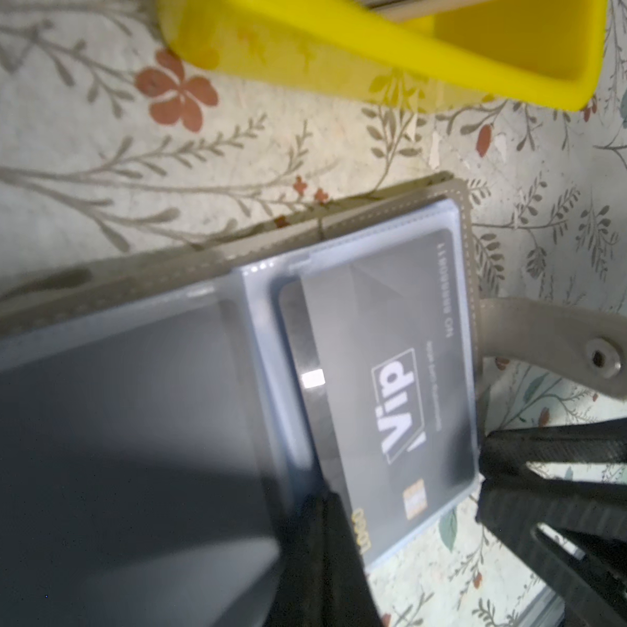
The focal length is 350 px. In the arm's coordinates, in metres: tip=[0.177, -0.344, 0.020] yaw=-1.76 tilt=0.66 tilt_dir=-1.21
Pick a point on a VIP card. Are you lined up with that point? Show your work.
VIP card: at (394, 380)
Spot straight below the gripper: (301, 500)
Error right in the picture: about 0.023 m
Error up in the picture: about 0.032 m
Picture right, in the arm's axes = (cos(yaw), sin(yaw)) = (cos(-1.76), sin(-1.76)) = (-0.188, -0.982)
Picture up, in the arm's axes = (-sin(yaw), cos(yaw)) = (0.982, -0.188)
Move = error right * picture right + error up * picture up = 0.023 * (-0.188, -0.982) + 0.032 * (0.982, -0.188) = (0.027, -0.029) m
Target = tip + move = (0.177, -0.344) + (0.027, -0.029) = (0.204, -0.373) m
Distance to move = sqrt(0.027^2 + (-0.029)^2) = 0.040 m
Lined up (within 0.02 m)? 0.040 >= 0.02, so no
